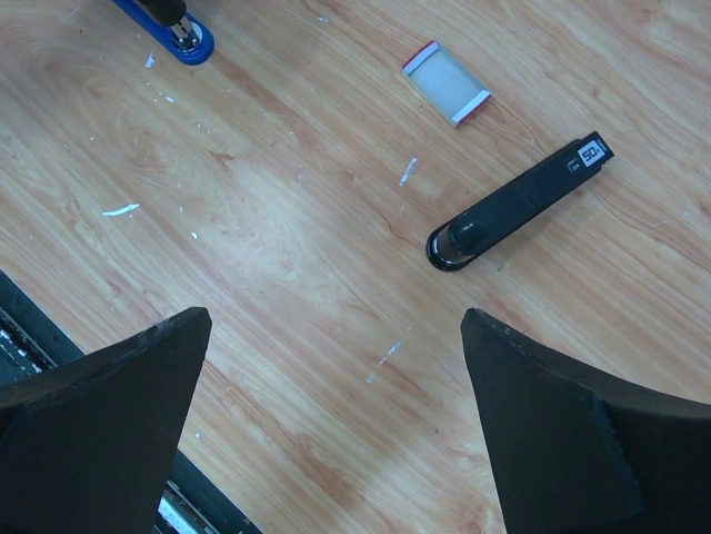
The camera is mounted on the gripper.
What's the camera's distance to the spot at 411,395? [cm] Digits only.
33.9

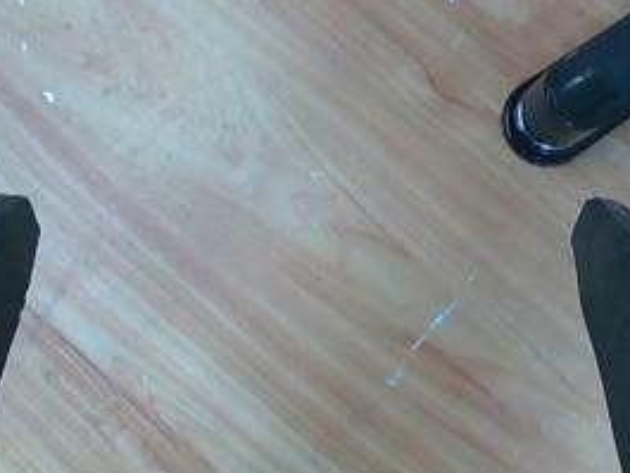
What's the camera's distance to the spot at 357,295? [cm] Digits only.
38.4

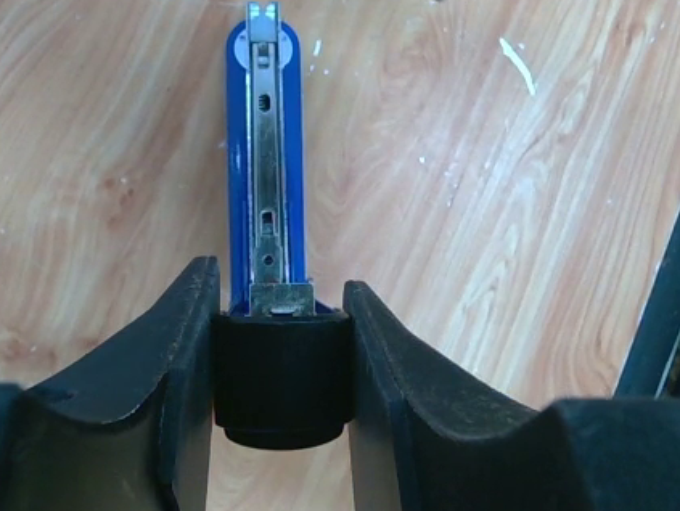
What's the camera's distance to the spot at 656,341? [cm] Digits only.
34.7

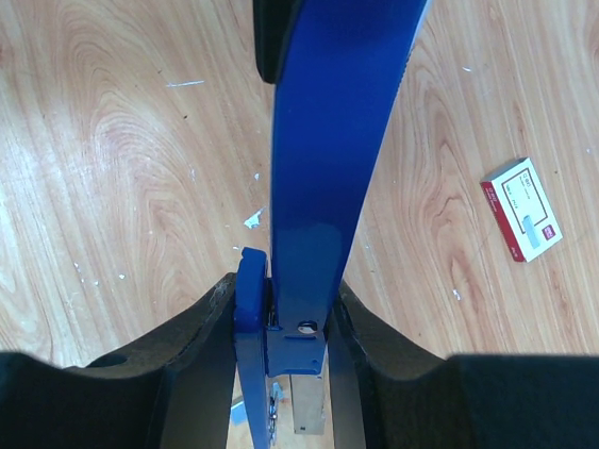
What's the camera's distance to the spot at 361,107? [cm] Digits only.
6.3

